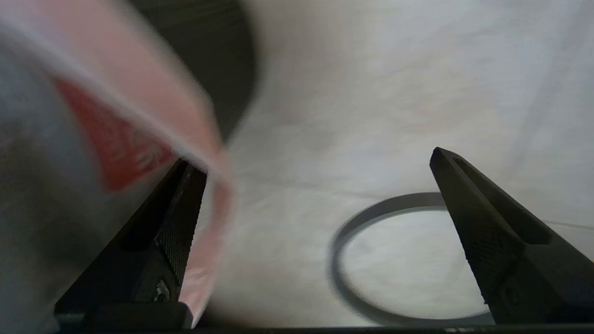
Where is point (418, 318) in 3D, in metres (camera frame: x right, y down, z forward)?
(0.184, 0.230, 0.446)

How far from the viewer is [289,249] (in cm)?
41.4

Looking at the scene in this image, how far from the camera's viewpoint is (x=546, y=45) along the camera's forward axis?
21.7 cm

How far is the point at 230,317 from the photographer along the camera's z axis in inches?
21.91

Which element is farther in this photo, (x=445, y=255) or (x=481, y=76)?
(x=445, y=255)

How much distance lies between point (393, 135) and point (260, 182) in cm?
16.2

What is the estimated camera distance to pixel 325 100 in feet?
0.919

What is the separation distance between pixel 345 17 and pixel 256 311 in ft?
1.597

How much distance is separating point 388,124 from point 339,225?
14.8 centimetres

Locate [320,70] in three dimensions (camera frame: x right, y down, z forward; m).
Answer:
(0.021, -0.087, 0.264)

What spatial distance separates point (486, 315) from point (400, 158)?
0.985ft

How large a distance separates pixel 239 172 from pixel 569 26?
0.320 m

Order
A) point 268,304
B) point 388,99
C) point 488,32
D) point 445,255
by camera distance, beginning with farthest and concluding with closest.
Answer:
point 268,304
point 445,255
point 388,99
point 488,32

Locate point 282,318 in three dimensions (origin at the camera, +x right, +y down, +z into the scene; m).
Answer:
(-0.025, 0.268, 0.521)

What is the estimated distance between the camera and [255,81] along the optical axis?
28.7 centimetres

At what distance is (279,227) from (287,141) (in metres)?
0.132

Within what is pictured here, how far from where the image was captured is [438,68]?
24.2cm

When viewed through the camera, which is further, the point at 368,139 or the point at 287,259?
the point at 287,259

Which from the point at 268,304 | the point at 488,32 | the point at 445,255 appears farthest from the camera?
the point at 268,304

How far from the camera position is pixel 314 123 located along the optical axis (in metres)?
0.296

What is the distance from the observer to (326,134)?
0.989 ft

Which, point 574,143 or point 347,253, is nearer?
point 574,143

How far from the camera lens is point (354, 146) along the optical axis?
0.303m
